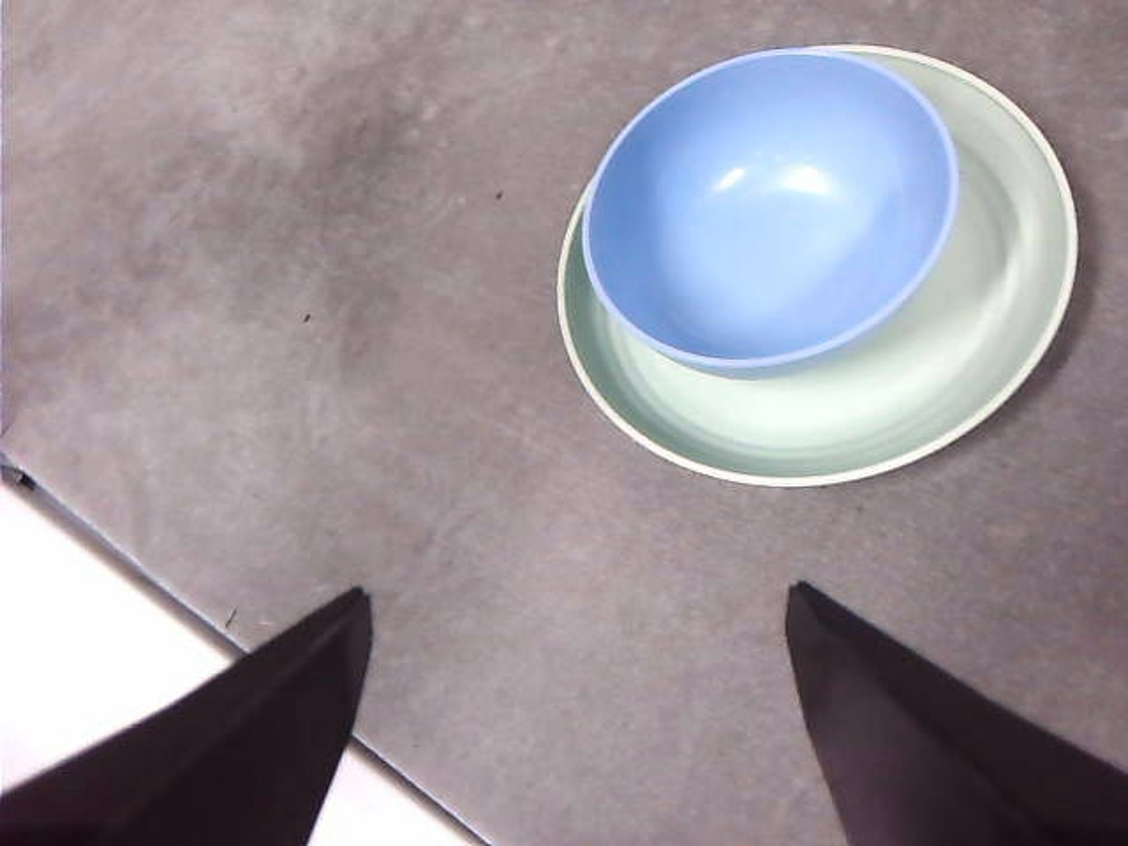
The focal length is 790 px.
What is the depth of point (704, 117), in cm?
34.0
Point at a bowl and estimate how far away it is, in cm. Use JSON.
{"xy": [774, 201], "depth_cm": 36.0}
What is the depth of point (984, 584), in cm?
28.0
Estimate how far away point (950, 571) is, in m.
0.28
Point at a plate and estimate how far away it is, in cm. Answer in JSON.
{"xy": [987, 337], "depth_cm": 30.1}
